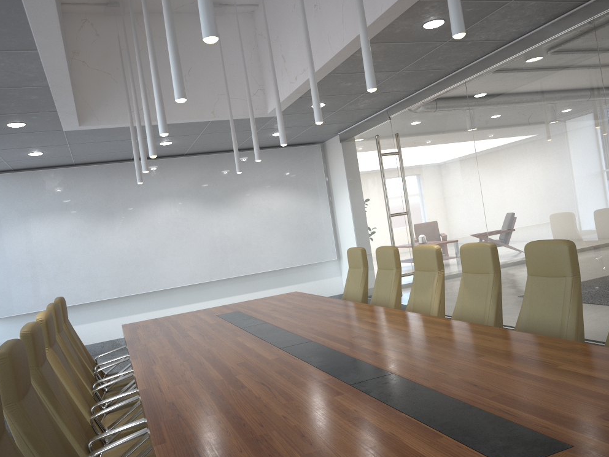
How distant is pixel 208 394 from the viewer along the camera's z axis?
308cm

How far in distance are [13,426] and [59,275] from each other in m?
7.84

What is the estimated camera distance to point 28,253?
9.56 metres

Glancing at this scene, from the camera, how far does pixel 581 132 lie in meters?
5.56

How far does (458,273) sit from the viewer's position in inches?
309

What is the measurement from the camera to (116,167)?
1014cm

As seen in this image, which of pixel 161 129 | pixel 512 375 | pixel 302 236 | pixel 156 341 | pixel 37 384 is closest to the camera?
pixel 512 375

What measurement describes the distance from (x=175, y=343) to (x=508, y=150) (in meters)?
4.45

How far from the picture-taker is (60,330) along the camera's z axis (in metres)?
4.82

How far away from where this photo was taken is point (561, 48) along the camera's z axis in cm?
565

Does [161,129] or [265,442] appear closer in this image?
[265,442]

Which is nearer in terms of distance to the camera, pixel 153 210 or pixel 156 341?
pixel 156 341

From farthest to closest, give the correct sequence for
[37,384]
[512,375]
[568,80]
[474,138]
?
[474,138] > [568,80] > [37,384] > [512,375]

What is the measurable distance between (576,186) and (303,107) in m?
3.92

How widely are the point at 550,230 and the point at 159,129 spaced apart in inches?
173

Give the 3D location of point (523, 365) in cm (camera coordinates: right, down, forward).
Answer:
(111, 70, 276)

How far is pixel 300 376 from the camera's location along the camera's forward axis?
3.18m

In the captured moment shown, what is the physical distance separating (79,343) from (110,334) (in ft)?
15.1

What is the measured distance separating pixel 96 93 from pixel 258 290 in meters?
5.30

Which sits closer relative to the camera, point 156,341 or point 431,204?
point 156,341

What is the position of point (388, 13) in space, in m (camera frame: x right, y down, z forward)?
(0.74, -1.88, 4.75)

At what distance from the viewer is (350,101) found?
811cm

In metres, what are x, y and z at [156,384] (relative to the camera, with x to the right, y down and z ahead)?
(-0.95, 1.00, 3.50)
